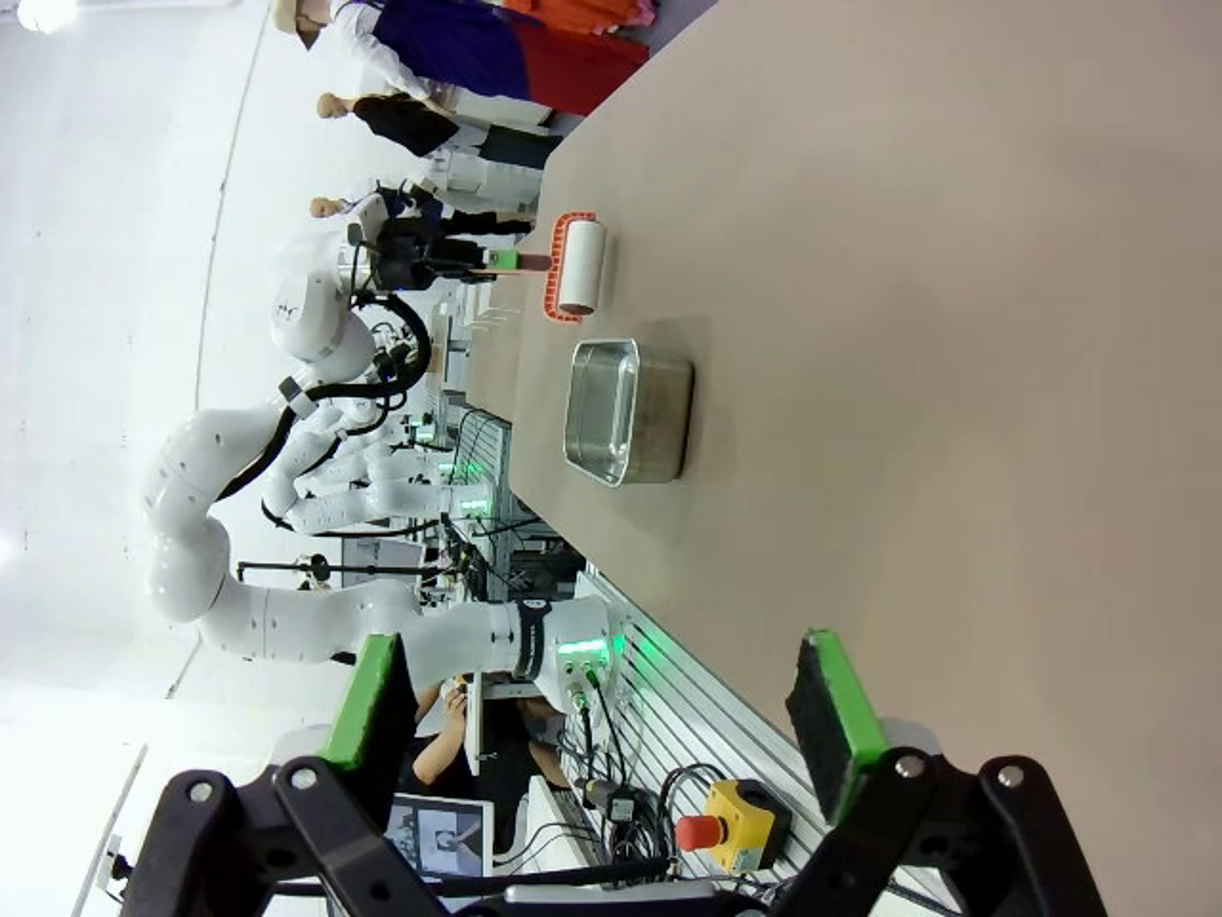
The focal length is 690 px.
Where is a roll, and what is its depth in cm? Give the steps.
Pixel: (587, 234)
Endpoints: (575, 314), (587, 219)
Size in the image = sqrt((587 - 575)^2 + (314 - 219)^2) = 96 px
Actual size ≈ 11.1 cm
Distance = focal length * actual size / size in the image = 690 * 11.1 / 96 = 79.8 cm
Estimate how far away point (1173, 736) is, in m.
0.186
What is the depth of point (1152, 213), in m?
0.205
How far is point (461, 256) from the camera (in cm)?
80.0
